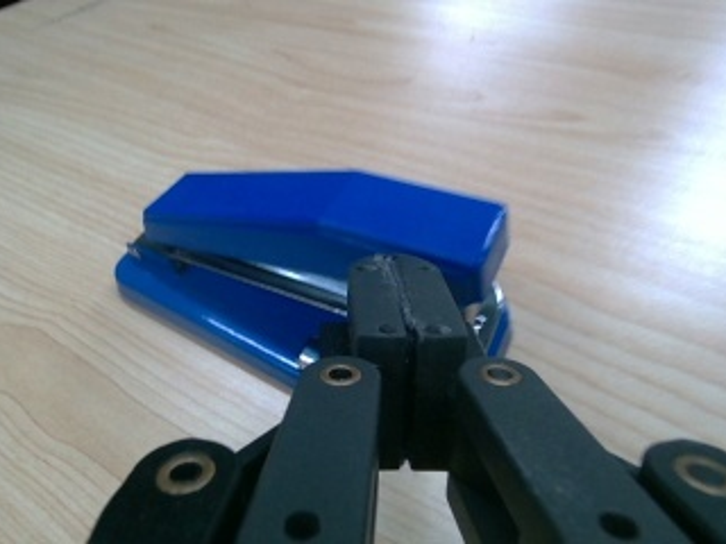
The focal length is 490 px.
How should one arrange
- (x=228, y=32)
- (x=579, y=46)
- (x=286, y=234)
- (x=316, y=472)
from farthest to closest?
(x=228, y=32), (x=579, y=46), (x=286, y=234), (x=316, y=472)

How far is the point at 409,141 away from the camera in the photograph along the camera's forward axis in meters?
0.235

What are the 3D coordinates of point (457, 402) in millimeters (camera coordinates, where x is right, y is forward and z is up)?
(14, 74, -19)

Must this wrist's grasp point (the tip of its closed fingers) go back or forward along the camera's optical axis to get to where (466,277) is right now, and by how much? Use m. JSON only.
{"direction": "back", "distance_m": 0.022}

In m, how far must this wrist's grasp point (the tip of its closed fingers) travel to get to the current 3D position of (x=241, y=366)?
0.067

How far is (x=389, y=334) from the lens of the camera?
0.078 metres

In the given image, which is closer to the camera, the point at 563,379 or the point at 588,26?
the point at 563,379

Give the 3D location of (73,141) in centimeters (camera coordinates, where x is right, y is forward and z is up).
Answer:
(-15.3, 25.6, 6.9)

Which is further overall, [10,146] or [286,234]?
[10,146]

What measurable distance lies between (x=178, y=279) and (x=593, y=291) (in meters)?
0.141

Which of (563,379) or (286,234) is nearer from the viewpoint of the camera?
(286,234)

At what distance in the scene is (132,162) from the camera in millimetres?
239

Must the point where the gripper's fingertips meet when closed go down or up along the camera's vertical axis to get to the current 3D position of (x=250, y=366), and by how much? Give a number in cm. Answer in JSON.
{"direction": "down", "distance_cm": 2.3}

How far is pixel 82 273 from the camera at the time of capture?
189mm

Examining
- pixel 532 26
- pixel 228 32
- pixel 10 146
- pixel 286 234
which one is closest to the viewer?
pixel 286 234

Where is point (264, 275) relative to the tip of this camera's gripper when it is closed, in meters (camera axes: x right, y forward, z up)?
(-0.034, 0.025, 0.005)

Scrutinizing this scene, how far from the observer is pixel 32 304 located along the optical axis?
0.590 feet

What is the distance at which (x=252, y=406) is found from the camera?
0.146 meters

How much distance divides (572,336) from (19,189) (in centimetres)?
24.9

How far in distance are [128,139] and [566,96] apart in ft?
0.744

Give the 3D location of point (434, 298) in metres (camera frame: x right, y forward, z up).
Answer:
(0.012, 0.085, -0.004)

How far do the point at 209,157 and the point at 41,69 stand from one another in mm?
182

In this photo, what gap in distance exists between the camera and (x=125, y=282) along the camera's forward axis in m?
0.172

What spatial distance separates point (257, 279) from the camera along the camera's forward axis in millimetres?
140

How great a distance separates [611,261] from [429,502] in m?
0.107

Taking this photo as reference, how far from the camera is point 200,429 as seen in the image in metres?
0.143

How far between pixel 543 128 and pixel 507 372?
192 millimetres
